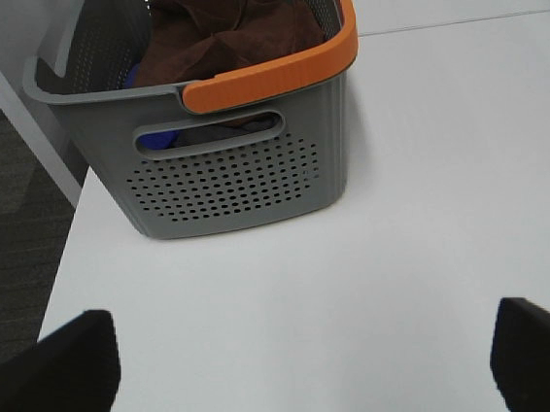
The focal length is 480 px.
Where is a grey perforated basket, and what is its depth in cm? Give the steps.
Pixel: (280, 172)
Edge pixels: (24, 74), (343, 190)
Size in pixels = sqrt((343 - 24)^2 + (190 - 74)^2) = 339 px
True size ≈ 29.4 cm
Depth = focal length * true size / size in pixels = 480 * 29.4 / 339 = 41.6 cm
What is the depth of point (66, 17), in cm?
62.2
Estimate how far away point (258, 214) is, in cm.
47.6
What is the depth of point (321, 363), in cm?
40.1
